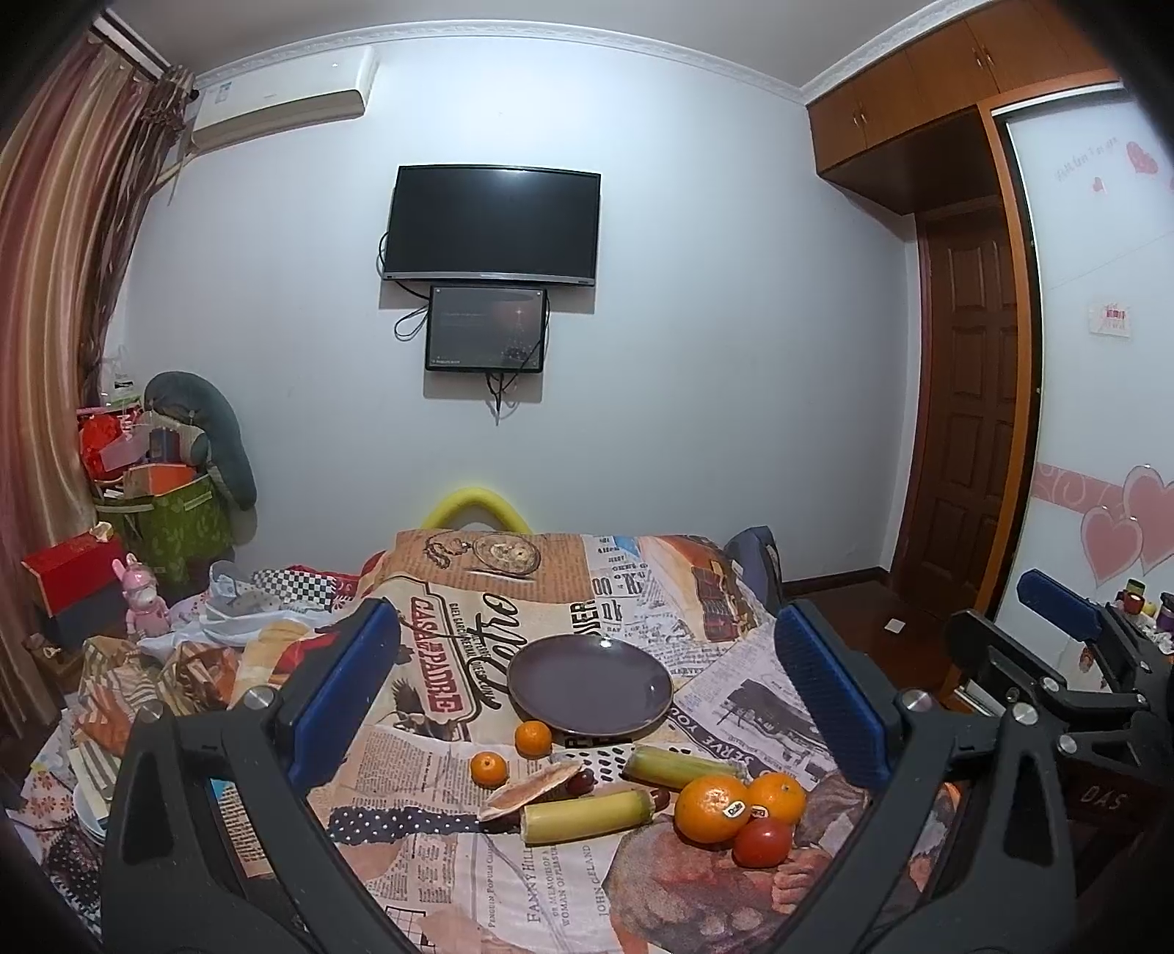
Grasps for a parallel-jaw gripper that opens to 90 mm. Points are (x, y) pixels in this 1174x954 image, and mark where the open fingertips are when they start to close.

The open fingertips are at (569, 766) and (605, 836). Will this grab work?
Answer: Yes

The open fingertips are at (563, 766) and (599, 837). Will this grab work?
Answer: Yes

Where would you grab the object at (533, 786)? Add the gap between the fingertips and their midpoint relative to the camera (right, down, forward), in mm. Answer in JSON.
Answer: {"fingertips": [[531, 771], [553, 846]], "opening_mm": 89, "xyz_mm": [-40, 284, 306]}

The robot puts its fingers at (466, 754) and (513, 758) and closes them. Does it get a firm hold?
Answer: No

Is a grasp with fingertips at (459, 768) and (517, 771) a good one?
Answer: Yes

